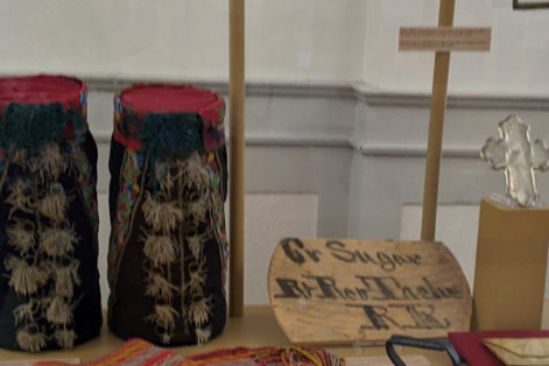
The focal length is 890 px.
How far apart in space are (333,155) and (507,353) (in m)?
0.43

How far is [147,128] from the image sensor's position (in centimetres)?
107

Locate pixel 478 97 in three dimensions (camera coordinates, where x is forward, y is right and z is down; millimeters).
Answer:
(1411, 325, -137)

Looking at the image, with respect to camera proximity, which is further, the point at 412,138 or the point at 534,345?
the point at 412,138

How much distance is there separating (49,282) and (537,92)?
0.80m

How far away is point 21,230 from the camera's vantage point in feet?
3.49

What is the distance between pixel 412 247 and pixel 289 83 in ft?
1.00

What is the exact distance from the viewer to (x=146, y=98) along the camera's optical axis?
43.9 inches

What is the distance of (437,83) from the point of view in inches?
50.3

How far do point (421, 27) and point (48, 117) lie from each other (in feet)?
1.77

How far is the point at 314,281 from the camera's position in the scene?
123cm

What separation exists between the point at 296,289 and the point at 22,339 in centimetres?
36

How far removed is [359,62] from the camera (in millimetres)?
1348

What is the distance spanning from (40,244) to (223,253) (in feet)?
0.74

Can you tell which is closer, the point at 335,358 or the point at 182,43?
the point at 335,358

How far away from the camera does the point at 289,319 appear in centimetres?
118

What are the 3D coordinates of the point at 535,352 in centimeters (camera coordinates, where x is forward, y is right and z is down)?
(111, 33, 22)

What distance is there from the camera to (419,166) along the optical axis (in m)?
1.39

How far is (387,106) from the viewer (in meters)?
1.38

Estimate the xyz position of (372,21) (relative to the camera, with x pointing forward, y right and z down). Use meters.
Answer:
(1.36, 0.15, -0.25)
